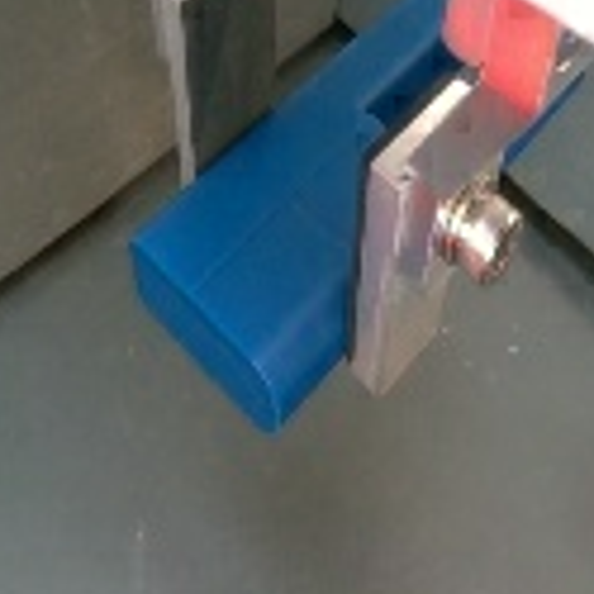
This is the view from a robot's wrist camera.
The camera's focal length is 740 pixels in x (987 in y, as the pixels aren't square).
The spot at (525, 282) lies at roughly 28.3 cm from the camera.
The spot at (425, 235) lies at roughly 11.4 cm from the camera.
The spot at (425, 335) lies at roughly 13.3 cm from the camera.
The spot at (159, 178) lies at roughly 29.5 cm from the camera.
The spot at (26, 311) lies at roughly 26.2 cm from the camera.
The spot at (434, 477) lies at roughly 24.2 cm from the camera.
